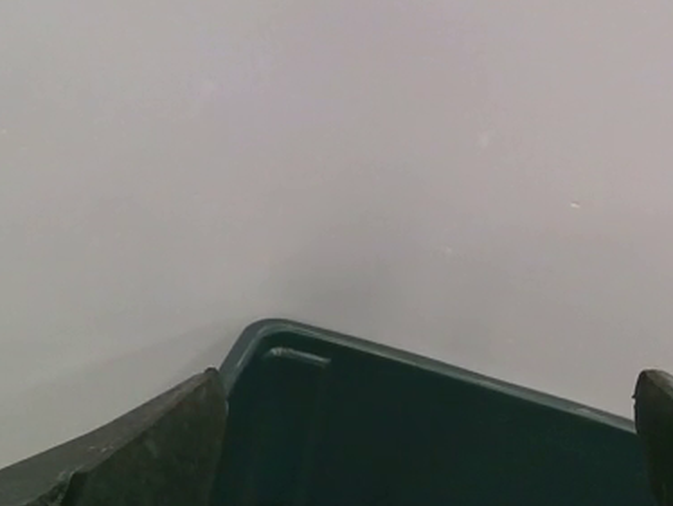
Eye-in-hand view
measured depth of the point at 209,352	44.1 centimetres
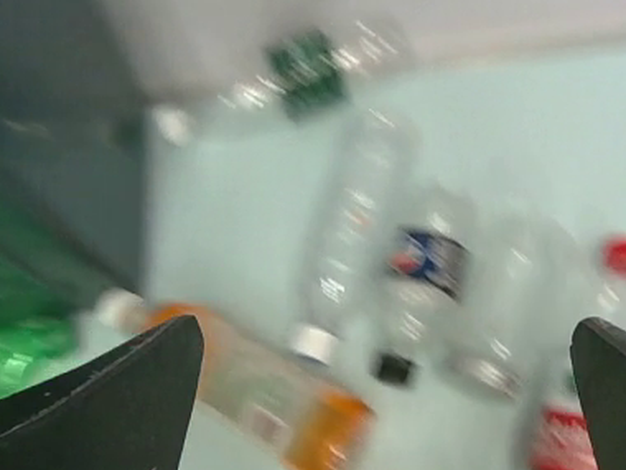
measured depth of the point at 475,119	57.7 centimetres
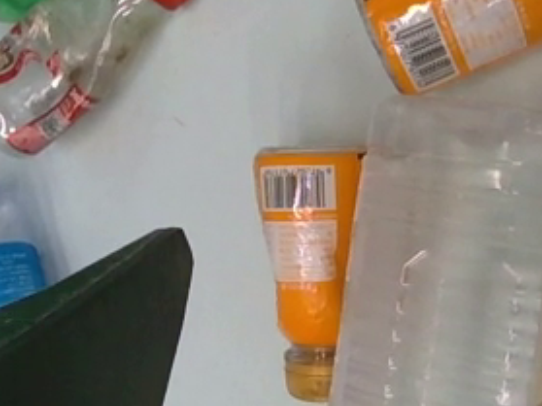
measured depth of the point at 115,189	48.3 centimetres
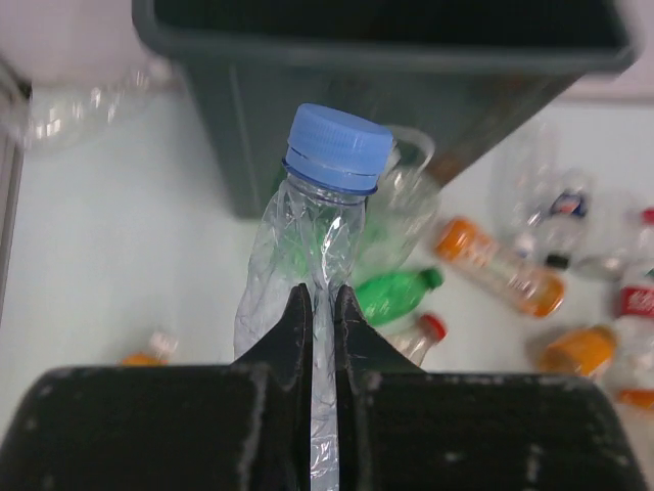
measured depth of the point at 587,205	57.6 centimetres
